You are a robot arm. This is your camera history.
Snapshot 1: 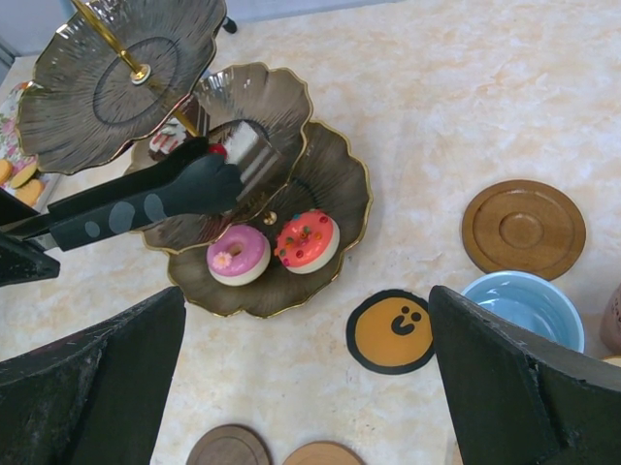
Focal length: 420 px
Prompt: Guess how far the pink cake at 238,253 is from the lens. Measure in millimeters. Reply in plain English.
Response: The z-distance from the camera to the pink cake at 238,253 is 442 millimeters.

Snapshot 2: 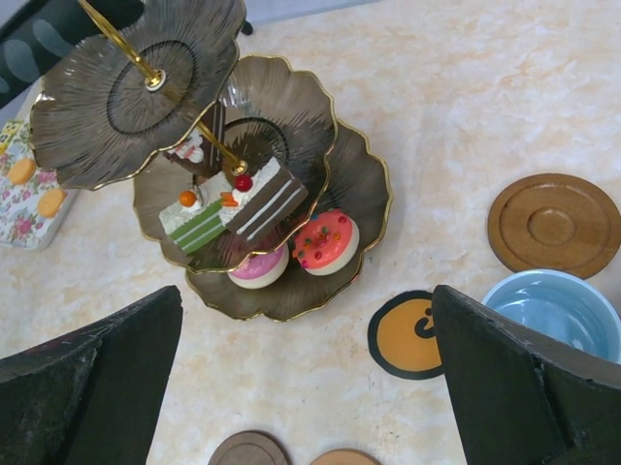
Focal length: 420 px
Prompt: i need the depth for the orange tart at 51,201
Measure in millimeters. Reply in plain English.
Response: The depth of the orange tart at 51,201 is 639 millimeters.

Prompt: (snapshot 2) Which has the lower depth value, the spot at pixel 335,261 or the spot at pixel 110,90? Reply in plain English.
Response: Of the spot at pixel 335,261 and the spot at pixel 110,90, nearest the camera position is the spot at pixel 110,90.

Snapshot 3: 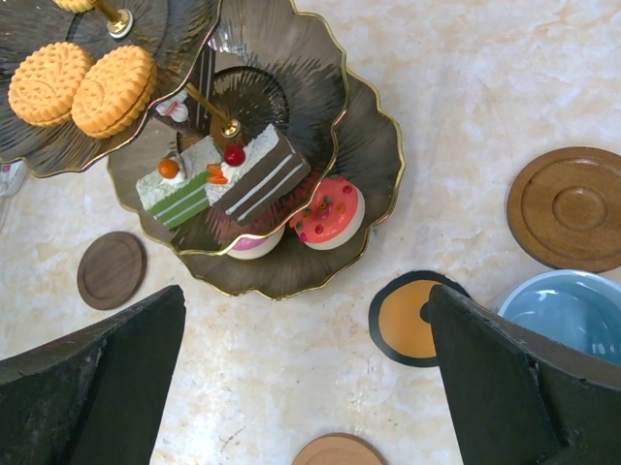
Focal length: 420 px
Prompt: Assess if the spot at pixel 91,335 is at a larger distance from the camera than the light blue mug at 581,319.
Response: No

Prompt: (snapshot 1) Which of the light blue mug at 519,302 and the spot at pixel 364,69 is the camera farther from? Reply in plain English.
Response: Measured from the camera, the farther of the light blue mug at 519,302 and the spot at pixel 364,69 is the spot at pixel 364,69.

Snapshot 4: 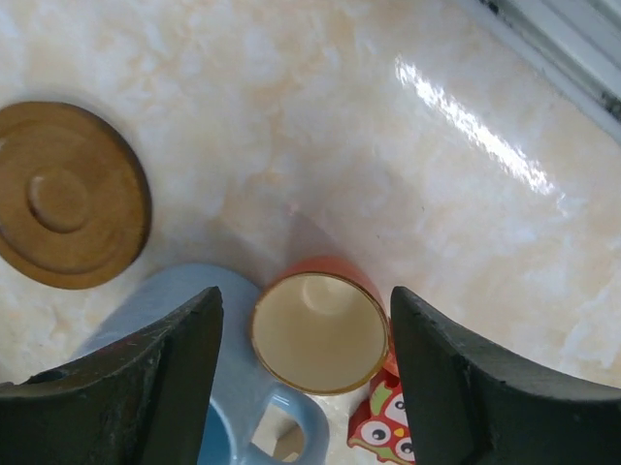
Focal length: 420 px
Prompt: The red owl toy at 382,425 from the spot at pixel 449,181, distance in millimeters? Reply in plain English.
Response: The Euclidean distance from the red owl toy at 382,425 to the spot at pixel 449,181 measures 146 millimeters.

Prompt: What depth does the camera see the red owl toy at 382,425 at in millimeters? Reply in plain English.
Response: The depth of the red owl toy at 382,425 is 245 millimeters.

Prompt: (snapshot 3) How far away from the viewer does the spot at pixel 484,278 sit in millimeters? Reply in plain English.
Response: The z-distance from the camera to the spot at pixel 484,278 is 354 millimeters.

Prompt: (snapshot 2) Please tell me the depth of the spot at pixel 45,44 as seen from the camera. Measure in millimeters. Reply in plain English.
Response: The spot at pixel 45,44 is at a depth of 248 millimeters.

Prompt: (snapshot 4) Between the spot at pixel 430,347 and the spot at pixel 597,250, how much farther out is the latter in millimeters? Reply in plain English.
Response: From the viewpoint, the spot at pixel 597,250 is farther than the spot at pixel 430,347 by approximately 116 millimeters.

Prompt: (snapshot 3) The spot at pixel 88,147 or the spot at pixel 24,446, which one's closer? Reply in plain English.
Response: Weighing the spot at pixel 24,446 against the spot at pixel 88,147 for camera distance, the nearer is the spot at pixel 24,446.

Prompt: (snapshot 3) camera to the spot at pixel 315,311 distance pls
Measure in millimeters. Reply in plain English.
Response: Relative to the camera, the spot at pixel 315,311 sits at a depth of 391 millimeters.

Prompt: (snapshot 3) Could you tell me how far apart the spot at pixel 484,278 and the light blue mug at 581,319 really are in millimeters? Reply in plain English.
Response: The segment joining the spot at pixel 484,278 and the light blue mug at 581,319 has a length of 76 millimeters.

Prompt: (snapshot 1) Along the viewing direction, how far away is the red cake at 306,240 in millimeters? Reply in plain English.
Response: In camera coordinates, the red cake at 306,240 has a depth of 421 millimeters.

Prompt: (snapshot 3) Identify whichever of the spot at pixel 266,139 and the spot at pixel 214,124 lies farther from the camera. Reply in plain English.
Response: Of the spot at pixel 266,139 and the spot at pixel 214,124, the one sitting further away is the spot at pixel 214,124.

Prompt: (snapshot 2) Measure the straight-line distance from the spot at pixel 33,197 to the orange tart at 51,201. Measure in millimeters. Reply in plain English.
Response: distance from the spot at pixel 33,197 to the orange tart at 51,201 is roughly 63 millimeters

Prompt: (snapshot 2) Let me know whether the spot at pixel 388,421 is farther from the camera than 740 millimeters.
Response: No

